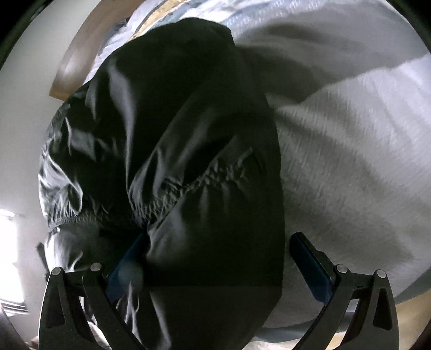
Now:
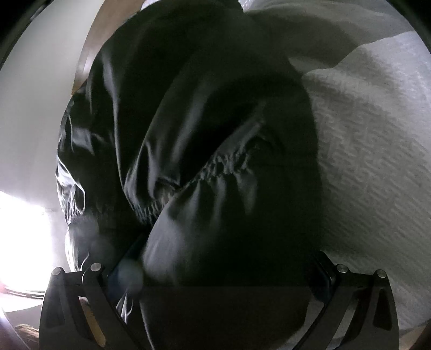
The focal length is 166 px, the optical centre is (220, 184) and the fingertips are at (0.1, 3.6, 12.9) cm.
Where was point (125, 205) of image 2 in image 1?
[121, 208]
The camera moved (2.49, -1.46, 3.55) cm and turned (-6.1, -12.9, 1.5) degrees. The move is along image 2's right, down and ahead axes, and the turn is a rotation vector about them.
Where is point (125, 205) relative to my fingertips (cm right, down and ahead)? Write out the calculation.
In image 1: (121, 208)
Lens distortion: too large to triangulate
Estimated depth ≈ 17.1 cm
Right of the camera ≈ -11.1 cm
Down from the camera ≈ 2.4 cm
Offset = (right, down, depth) - fingertips = (-11.1, 2.4, 17.1) - (0.1, 3.6, 12.9) = (-11.2, -1.2, 4.2) cm
If I closed now, would that point be between the fingertips? no
